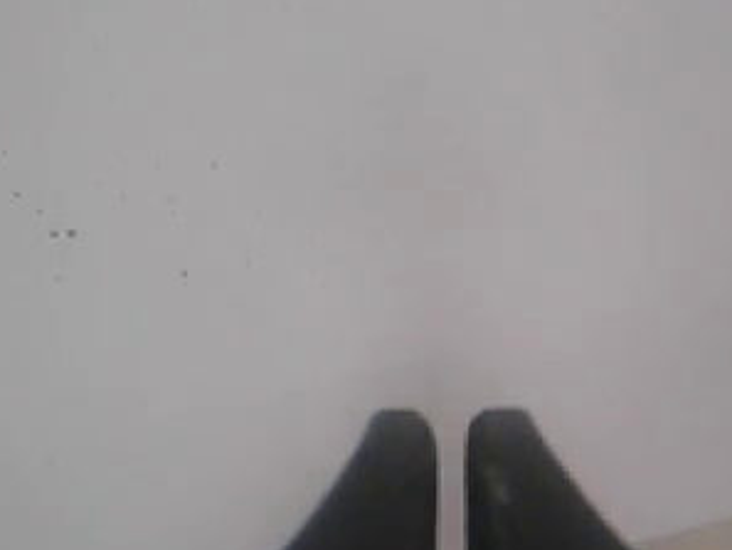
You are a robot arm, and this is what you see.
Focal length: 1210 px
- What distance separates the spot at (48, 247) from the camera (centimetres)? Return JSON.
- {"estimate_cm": 71}
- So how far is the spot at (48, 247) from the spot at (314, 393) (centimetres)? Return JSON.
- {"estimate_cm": 19}
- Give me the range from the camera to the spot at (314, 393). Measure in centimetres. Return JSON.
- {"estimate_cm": 79}
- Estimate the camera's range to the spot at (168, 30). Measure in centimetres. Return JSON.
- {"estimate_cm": 70}
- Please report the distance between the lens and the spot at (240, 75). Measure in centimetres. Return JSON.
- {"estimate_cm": 71}
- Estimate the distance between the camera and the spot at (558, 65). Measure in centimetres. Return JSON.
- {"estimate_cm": 78}
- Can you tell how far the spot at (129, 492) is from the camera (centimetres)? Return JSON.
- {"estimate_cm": 77}
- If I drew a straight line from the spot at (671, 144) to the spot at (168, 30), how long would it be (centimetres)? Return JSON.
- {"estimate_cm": 35}
